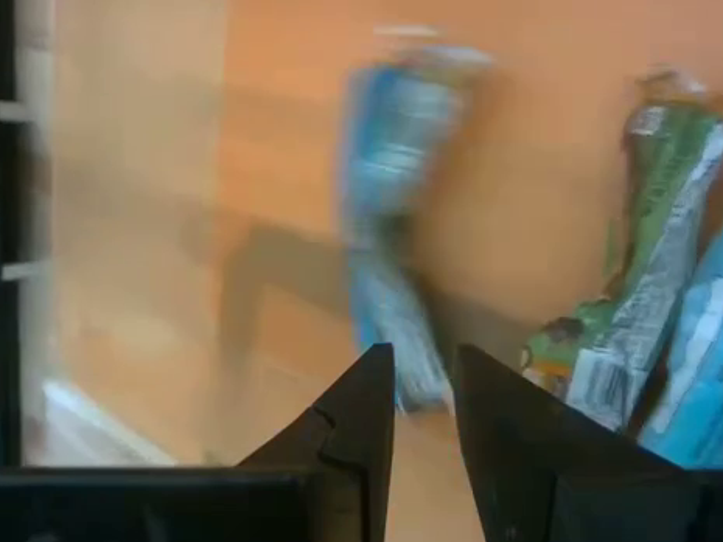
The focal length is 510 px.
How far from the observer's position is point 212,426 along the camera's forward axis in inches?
10.39

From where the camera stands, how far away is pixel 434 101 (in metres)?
0.163

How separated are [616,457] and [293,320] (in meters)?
0.172

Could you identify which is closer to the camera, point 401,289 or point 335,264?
point 401,289

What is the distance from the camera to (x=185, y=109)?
0.241m

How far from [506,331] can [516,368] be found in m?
0.013

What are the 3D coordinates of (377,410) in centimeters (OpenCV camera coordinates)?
(0.2, 2.1, 7.4)

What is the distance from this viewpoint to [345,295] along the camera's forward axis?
20.2cm

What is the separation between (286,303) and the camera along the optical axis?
22.1 cm

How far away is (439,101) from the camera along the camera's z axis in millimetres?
163

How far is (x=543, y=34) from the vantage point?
0.148 meters

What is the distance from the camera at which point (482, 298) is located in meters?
0.170

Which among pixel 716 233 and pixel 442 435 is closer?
pixel 716 233

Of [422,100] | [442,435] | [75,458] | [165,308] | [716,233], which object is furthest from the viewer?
[75,458]

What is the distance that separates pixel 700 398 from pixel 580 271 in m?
0.047

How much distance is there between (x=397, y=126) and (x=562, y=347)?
0.087 meters

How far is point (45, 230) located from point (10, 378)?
0.435 ft

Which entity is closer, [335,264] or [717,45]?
[717,45]

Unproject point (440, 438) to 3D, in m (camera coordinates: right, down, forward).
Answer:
(0.030, 0.062, 0.186)

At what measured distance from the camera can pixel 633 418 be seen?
0.449ft

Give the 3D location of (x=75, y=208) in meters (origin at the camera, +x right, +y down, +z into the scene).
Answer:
(-0.174, -0.038, 0.309)

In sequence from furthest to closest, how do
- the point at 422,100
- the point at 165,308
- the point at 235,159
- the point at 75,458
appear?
the point at 75,458 > the point at 165,308 > the point at 235,159 > the point at 422,100

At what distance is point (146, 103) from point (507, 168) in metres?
0.190
